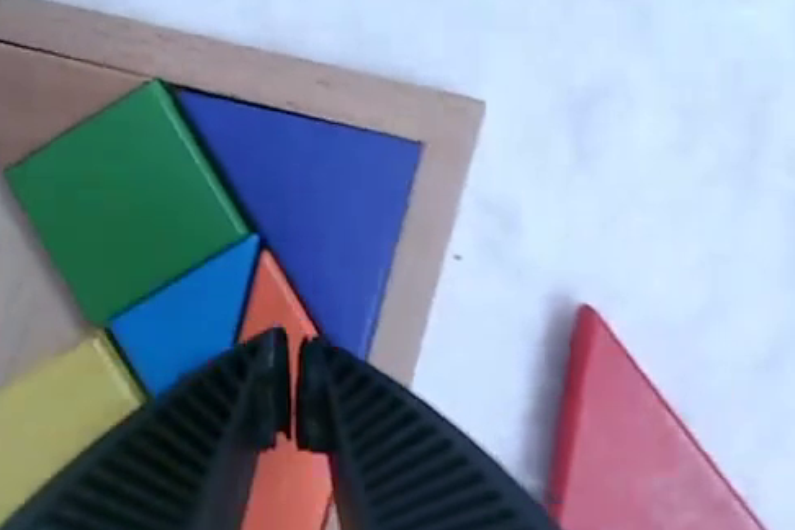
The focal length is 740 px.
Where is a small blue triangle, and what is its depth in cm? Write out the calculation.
Location: (190, 316)
Edges: (128, 360), (251, 283)
Size in pixels = sqrt((251 - 128)**2 + (360 - 283)**2) = 145 px
True size ~ 2.8 cm
Distance = focal length * true size / size in pixels = 740 * 2.8 / 145 = 14.3 cm
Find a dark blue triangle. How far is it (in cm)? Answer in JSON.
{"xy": [313, 211], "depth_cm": 14.0}
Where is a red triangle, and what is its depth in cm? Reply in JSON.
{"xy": [656, 489], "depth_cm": 14.1}
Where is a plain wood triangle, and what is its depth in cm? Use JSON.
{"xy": [20, 95], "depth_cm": 14.1}
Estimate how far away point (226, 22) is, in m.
0.148
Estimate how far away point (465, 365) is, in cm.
15.1
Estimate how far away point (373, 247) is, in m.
0.140
